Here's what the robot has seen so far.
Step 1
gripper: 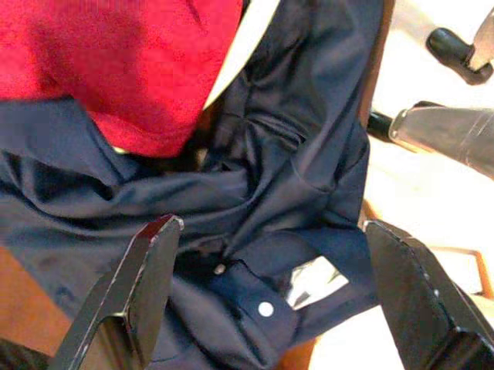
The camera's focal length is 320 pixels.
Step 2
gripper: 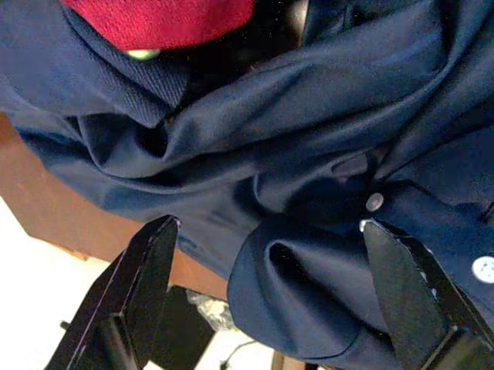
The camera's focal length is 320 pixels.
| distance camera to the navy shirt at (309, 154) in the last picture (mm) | 145 |
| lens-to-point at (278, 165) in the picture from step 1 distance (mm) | 221 |
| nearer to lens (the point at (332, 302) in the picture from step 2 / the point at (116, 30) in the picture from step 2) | point at (116, 30) in the picture from step 2 |
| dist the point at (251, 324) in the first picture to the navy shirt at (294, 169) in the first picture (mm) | 118 |
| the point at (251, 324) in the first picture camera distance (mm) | 229 |
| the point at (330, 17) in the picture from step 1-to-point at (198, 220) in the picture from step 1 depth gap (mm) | 30 |
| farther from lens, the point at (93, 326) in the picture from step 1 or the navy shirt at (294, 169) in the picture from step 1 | navy shirt at (294, 169) in the picture from step 1 |
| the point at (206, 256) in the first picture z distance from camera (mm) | 255 |
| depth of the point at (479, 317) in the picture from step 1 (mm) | 66 |
